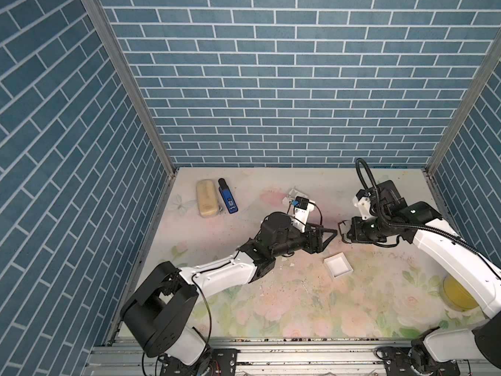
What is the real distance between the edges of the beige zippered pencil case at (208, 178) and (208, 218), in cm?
17.9
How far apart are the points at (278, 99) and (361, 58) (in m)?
0.313
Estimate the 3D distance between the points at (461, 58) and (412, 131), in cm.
29.8
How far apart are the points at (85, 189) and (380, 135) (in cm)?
104.3
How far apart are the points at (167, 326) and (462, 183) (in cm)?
109.1
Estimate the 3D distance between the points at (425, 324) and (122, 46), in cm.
128.1
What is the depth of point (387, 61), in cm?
90.7
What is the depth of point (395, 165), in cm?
127.3
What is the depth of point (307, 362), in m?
0.767
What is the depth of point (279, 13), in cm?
78.9
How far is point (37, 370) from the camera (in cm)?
60.3
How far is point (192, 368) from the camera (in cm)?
63.7
